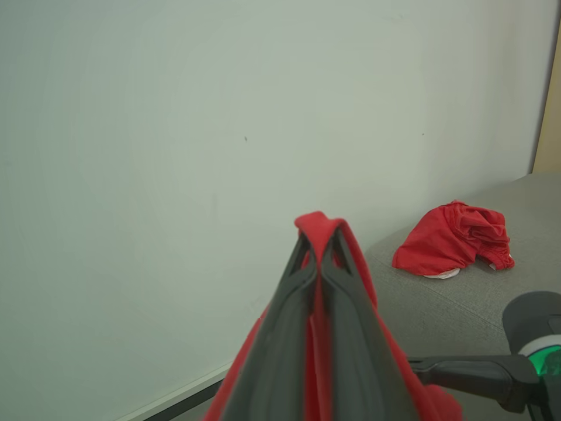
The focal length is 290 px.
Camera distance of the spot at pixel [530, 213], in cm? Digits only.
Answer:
65.4
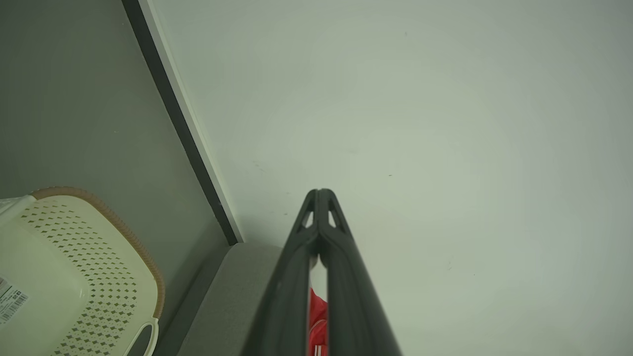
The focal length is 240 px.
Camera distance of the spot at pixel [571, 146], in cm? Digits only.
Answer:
51.3
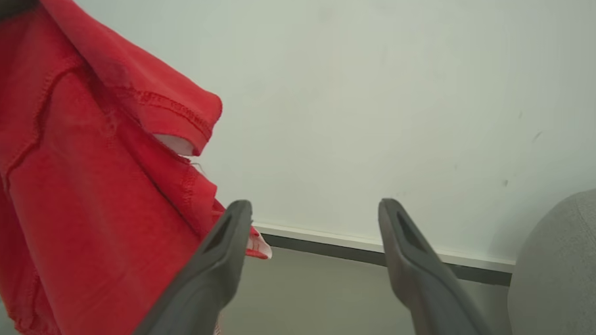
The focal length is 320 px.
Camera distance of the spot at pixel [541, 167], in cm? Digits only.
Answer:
52.7
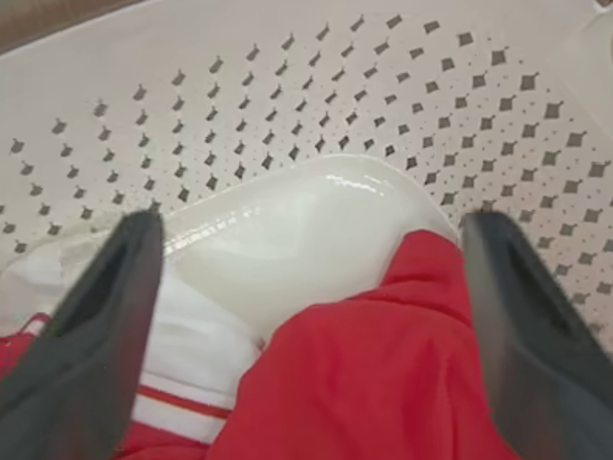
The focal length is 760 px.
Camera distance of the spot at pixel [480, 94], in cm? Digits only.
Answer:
28.2
